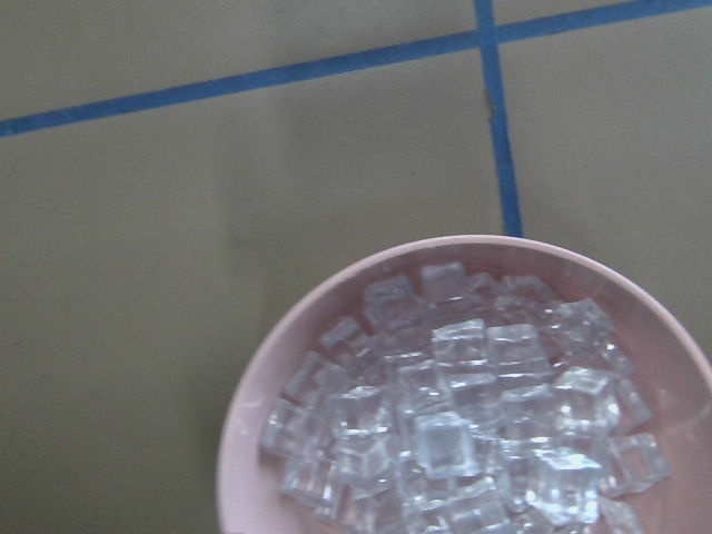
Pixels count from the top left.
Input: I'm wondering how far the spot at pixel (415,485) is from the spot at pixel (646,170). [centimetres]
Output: 21.0 cm
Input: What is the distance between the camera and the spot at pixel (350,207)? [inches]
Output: 11.8 in
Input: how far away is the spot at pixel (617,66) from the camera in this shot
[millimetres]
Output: 285 mm
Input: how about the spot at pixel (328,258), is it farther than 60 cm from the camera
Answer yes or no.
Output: No
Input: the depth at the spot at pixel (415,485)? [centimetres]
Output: 24.1 cm
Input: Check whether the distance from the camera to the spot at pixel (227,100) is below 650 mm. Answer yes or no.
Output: Yes
